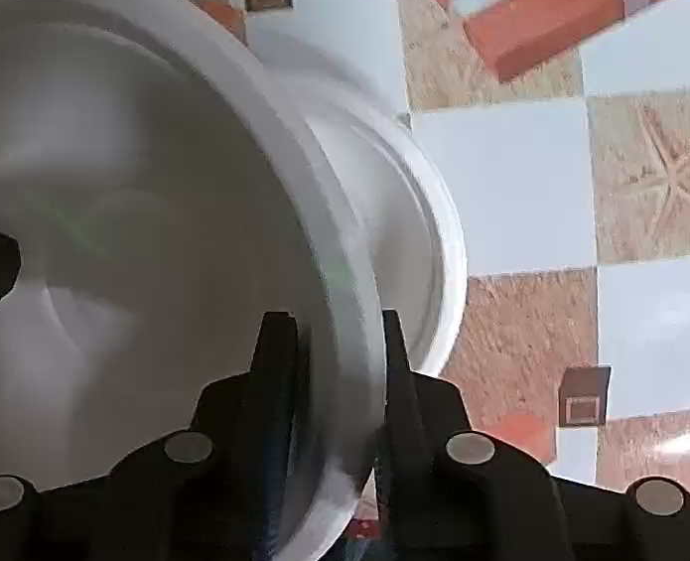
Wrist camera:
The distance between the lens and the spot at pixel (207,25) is 7.9 centimetres.
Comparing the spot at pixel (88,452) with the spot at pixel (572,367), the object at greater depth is the spot at pixel (572,367).
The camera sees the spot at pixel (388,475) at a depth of 8.0 centimetres.
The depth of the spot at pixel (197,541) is 6.8 centimetres.
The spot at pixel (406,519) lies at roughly 7.2 centimetres from the camera.
